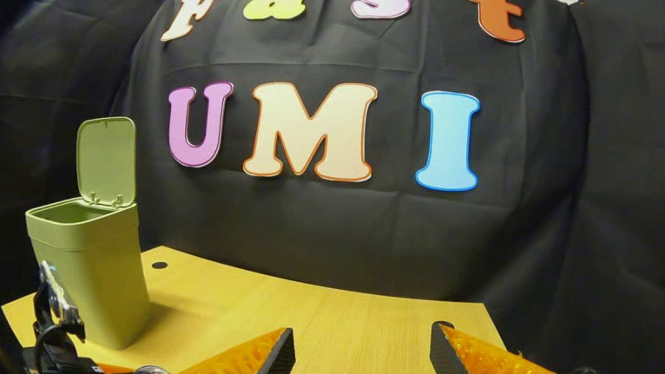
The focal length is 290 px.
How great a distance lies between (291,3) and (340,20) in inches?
8.66

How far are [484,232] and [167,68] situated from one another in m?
1.270

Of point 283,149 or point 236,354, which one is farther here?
point 283,149

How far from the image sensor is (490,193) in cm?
63.5

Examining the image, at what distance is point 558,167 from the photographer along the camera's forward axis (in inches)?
23.17

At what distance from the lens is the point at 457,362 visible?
0.095 metres

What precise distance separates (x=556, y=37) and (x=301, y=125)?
939mm

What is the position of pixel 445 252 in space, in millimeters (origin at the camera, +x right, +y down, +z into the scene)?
(300, 196, 672)

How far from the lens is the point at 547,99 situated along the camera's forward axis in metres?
0.591

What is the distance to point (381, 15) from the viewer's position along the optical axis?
0.698 metres

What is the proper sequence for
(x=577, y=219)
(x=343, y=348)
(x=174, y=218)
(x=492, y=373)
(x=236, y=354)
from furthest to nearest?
(x=174, y=218)
(x=577, y=219)
(x=343, y=348)
(x=236, y=354)
(x=492, y=373)

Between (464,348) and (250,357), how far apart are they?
10.8cm

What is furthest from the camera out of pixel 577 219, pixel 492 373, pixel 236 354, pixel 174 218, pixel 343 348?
pixel 174 218

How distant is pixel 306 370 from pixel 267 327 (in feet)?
0.518

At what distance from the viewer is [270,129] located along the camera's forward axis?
753mm

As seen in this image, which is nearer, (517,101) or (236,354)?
(236,354)

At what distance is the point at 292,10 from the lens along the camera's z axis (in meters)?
0.755

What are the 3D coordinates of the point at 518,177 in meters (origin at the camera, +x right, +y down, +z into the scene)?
(0.491, -0.038, 0.614)

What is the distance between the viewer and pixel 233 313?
0.546 m

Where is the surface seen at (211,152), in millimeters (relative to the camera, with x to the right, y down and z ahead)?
(-377, -126, 796)

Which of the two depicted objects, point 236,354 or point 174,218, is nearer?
point 236,354

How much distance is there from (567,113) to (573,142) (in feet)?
0.347

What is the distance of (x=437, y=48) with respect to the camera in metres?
0.668
